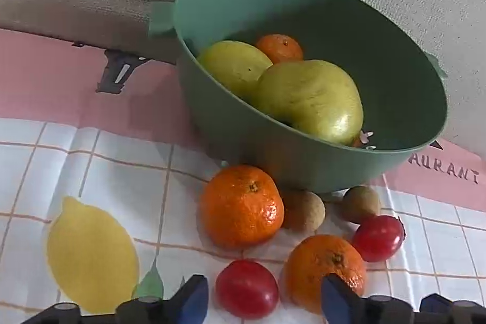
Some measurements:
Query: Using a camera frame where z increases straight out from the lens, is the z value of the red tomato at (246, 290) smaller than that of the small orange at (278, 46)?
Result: Yes.
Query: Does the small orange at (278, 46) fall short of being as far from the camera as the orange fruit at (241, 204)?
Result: No.
